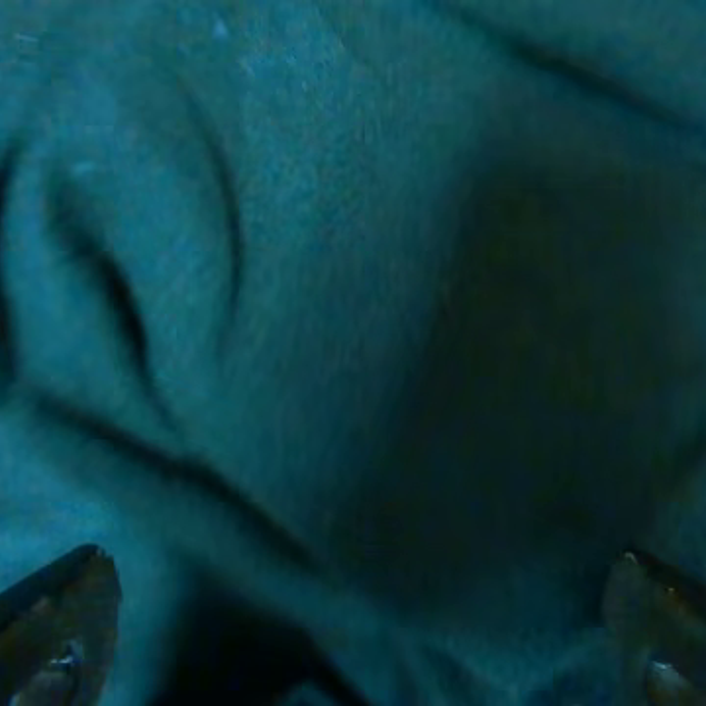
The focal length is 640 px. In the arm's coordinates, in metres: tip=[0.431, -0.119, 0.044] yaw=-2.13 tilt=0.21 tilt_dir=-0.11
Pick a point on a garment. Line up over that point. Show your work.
Garment: at (357, 302)
Spot straight below the gripper: (368, 524)
Gap right in the picture ≈ -0.003 m
Gap up in the picture ≈ 0.038 m
Picture right, in the arm's axes = (cos(yaw), sin(yaw)) = (cos(-2.13), sin(-2.13)) = (-0.531, -0.848)
Picture up, in the arm's axes = (-sin(yaw), cos(yaw)) = (0.848, -0.531)
Move = gap right × picture right + gap up × picture up = -0.003 × (-0.531, -0.848) + 0.038 × (0.848, -0.531) = (0.034, -0.018) m
Target = tip + move = (0.431, -0.119) + (0.034, -0.018) = (0.465, -0.137) m
Distance to move = √(0.034² + (-0.018)²) = 0.038 m
Lined up to begin with (within 0.02 m)? 0.038 ≥ 0.02, so no
